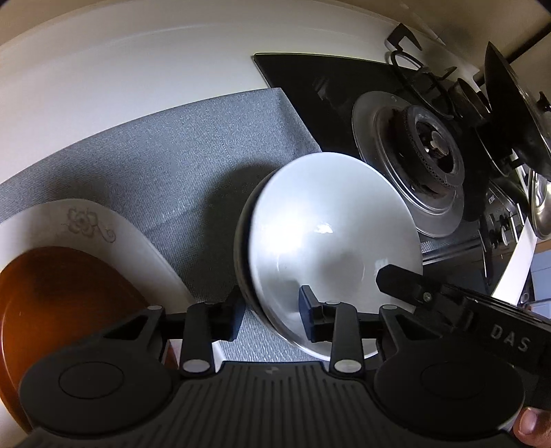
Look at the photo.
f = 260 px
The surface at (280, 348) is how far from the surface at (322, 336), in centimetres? They're about 7.1cm apart.
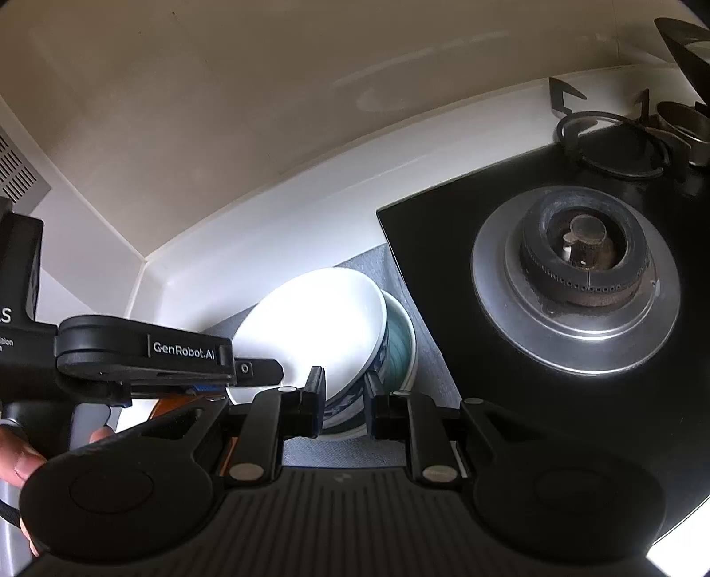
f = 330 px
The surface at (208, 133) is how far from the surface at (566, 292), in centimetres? They're about 40.8cm apart.
